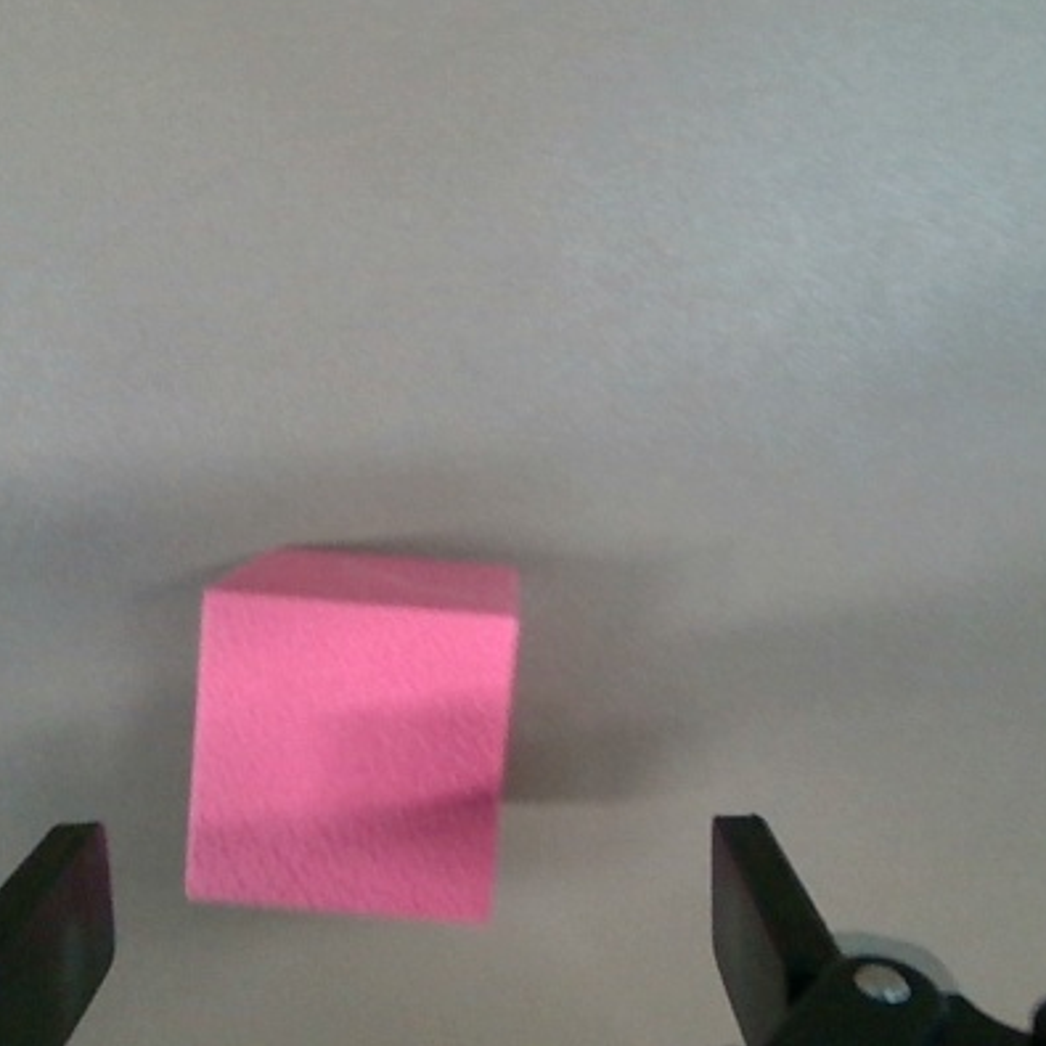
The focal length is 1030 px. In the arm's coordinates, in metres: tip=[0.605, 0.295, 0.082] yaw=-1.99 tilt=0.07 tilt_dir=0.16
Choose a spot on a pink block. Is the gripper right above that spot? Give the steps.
Pink block: at (356, 668)
Going straight down, the gripper lands at: (429, 773)
Offset right in the image ≈ -0.013 m
Offset up in the image ≈ 0.020 m
Image right, in the arm's axes = (cos(yaw), sin(yaw)) = (cos(-1.99), sin(-1.99)) = (-0.407, -0.913)
Image up, in the arm's axes = (-sin(yaw), cos(yaw)) = (0.913, -0.407)
Move = offset right * image right + offset up * image up = -0.013 * (-0.407, -0.913) + 0.020 * (0.913, -0.407) = (0.024, 0.004) m
Goal = tip + move = (0.605, 0.295) + (0.024, 0.004) = (0.629, 0.299) m
Distance to move = sqrt(0.024^2 + 0.004^2) = 0.024 m
Lined up (within 0.02 m)? 0.024 >= 0.02, so no
